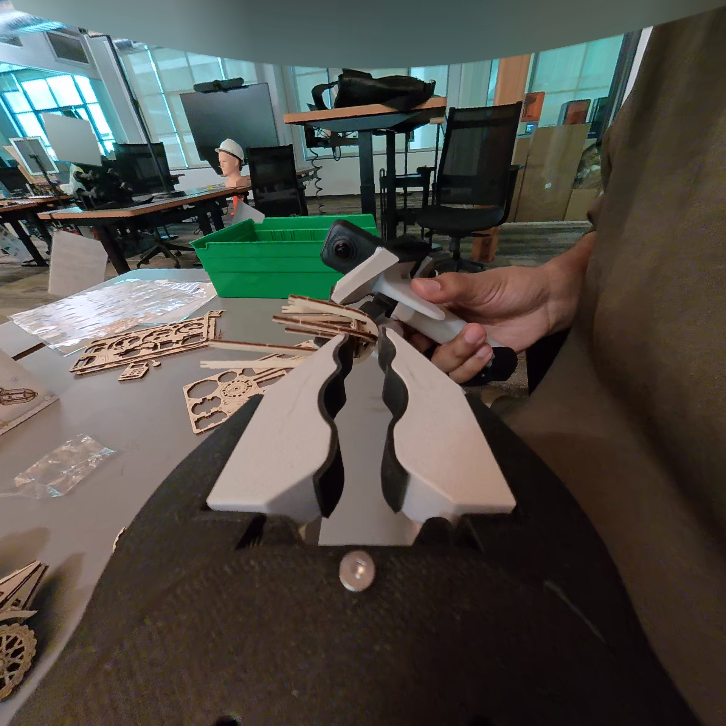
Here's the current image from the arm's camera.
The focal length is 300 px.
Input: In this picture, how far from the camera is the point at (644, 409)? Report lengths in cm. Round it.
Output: The depth is 14 cm.
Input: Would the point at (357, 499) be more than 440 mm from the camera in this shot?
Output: No.
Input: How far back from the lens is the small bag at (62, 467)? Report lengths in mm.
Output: Close to 265 mm.
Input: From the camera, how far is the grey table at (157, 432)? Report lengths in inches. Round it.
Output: About 12 in from the camera.
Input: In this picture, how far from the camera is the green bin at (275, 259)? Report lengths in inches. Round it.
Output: The depth is 20 in.
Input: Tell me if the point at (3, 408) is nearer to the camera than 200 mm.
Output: No.
